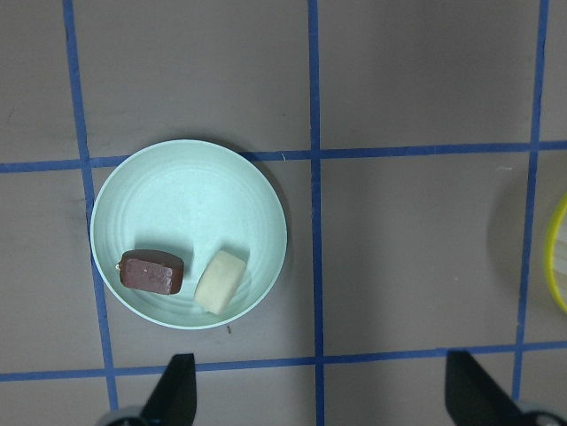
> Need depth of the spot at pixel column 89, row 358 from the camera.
Roughly 18.4in from the viewpoint.
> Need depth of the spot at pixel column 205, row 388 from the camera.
Roughly 19.0in from the viewpoint.
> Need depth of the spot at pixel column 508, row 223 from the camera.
Roughly 18.3in from the viewpoint.
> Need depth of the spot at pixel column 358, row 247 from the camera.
Roughly 18.1in from the viewpoint.
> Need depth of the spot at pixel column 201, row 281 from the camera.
Roughly 16.5in from the viewpoint.
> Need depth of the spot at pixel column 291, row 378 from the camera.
Roughly 19.1in from the viewpoint.
